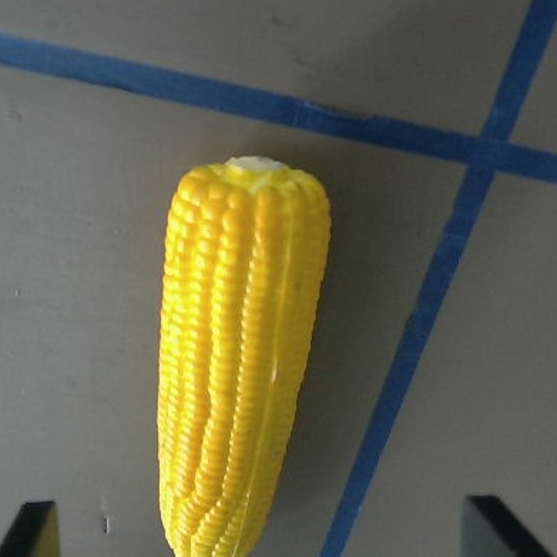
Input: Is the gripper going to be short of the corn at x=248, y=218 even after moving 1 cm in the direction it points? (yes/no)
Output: yes
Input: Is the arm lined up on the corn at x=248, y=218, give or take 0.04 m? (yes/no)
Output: no
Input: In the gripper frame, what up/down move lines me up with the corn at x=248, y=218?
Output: up by 7.1 cm
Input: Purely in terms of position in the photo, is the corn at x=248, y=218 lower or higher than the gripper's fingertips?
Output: higher
